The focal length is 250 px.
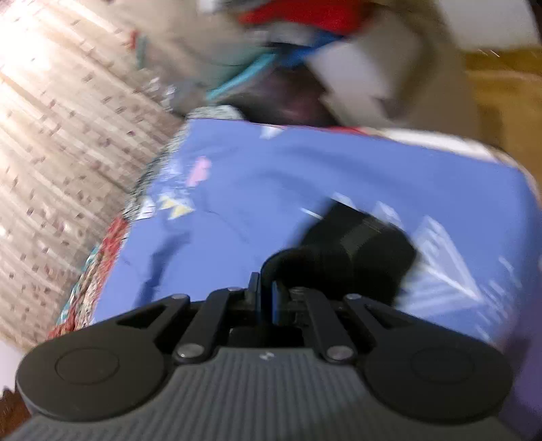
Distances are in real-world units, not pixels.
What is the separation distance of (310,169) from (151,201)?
1.675 feet

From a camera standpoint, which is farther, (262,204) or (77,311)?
(77,311)

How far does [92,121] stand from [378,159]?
135.3 centimetres

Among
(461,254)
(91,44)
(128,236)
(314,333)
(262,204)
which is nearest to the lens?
(314,333)

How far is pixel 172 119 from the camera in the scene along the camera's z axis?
1.24 m

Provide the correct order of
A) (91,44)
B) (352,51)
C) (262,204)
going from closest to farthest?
(352,51)
(262,204)
(91,44)

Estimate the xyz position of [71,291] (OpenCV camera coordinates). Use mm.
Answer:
(-1207, 467, 1144)

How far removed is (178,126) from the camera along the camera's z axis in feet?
4.16

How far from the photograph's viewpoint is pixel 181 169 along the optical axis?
0.65m

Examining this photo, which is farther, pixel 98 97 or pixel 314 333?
pixel 98 97

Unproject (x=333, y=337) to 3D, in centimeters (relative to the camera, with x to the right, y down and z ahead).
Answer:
(1.8, 3.3, 6.0)

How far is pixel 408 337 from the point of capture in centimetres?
5.6

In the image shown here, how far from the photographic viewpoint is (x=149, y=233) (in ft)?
2.08

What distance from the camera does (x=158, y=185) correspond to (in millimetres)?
682

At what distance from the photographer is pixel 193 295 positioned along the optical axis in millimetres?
419

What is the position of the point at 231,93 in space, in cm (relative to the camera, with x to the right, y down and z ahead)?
(-8.3, -27.8, 52.0)

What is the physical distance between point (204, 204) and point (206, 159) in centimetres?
11.8

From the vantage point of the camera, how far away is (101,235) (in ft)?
3.96

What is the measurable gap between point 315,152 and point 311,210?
0.362ft

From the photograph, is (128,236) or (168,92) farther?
(168,92)

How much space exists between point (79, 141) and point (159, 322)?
141.2cm

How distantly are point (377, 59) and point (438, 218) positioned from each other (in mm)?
252

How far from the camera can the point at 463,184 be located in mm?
183
